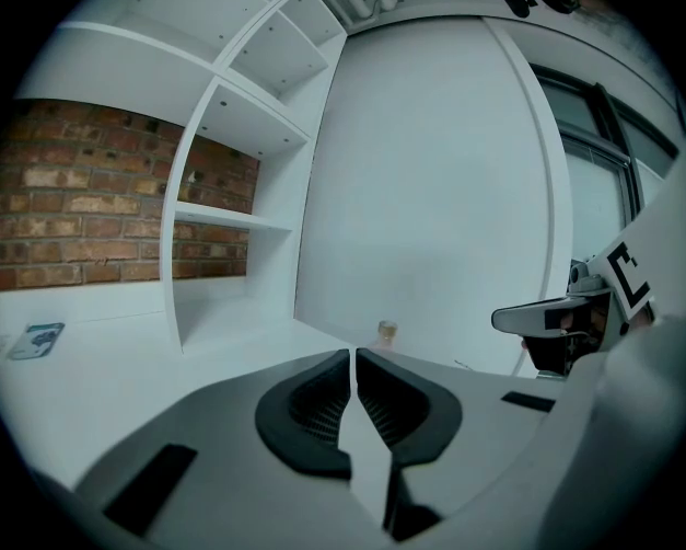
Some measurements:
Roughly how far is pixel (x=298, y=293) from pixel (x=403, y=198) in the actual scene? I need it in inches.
26.2 in.

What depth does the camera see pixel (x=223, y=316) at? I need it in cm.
35.5 cm.

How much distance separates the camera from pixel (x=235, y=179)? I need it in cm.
47.8 cm.

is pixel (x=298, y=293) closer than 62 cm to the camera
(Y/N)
N.

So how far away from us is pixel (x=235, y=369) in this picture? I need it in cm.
21.7 cm.

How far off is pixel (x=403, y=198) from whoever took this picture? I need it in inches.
22.3 in.

